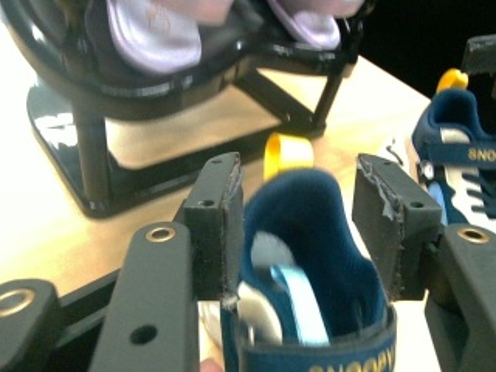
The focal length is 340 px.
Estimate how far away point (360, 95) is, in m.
0.510
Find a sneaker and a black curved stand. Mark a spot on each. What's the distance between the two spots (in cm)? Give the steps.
Sneaker: pixel (467, 158), depth ≈ 27.4 cm
Black curved stand: pixel (92, 87), depth ≈ 17.3 cm
Difference in the image plane ≈ 25.3 cm
Depth difference = 27.4 − 17.3 = 10.1 cm
Straight-line distance = √(difference in the image plane² + depth difference²) = √(25.3² + 10.1²) = 27.2 cm
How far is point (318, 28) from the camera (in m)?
0.290
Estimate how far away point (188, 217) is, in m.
0.078
